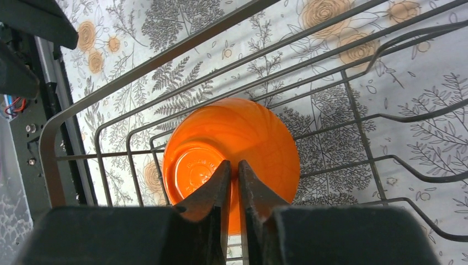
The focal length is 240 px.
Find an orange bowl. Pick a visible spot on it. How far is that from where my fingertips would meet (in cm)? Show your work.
Where the fingertips would meet: at (234, 164), depth: about 14.9 cm
Orange bowl: at (233, 131), depth: about 15.6 cm
Forward = object depth - fingertip depth = 15.6 - 14.9 = 0.7 cm
Right of the fingertips: about -0.1 cm
Down from the fingertips: about -2.1 cm
Distance = sqrt(forward^2 + right^2 + down^2) = sqrt(0.7^2 + (-0.1)^2 + (-2.1)^2) = 2.2 cm
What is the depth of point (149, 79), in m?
0.277
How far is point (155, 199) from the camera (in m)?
0.280
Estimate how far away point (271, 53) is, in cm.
21.8
